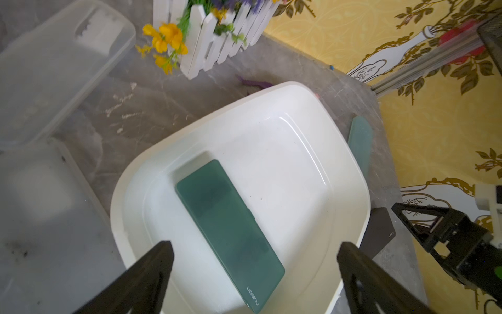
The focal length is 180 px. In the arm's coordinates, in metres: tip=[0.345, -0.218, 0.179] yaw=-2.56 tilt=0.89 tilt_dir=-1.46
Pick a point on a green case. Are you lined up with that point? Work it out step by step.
Green case: at (206, 191)
Going straight down, the gripper lands at: (189, 226)
Offset right in the image ≈ 0.016 m
Offset up in the image ≈ 0.044 m
Image right, in the arm's axes = (cos(yaw), sin(yaw)) = (cos(-2.56), sin(-2.56)) = (-0.836, -0.549)
Image up, in the arm's axes = (-sin(yaw), cos(yaw)) = (0.549, -0.836)
Move = offset right × image right + offset up × image up = 0.016 × (-0.836, -0.549) + 0.044 × (0.549, -0.836) = (0.011, -0.046) m
Target = tip + move = (0.345, -0.218) + (0.011, -0.046) = (0.356, -0.264) m
Distance to move = √(0.011² + (-0.046)²) = 0.047 m
Lined up (within 0.02 m)? 0.047 ≥ 0.02, so no
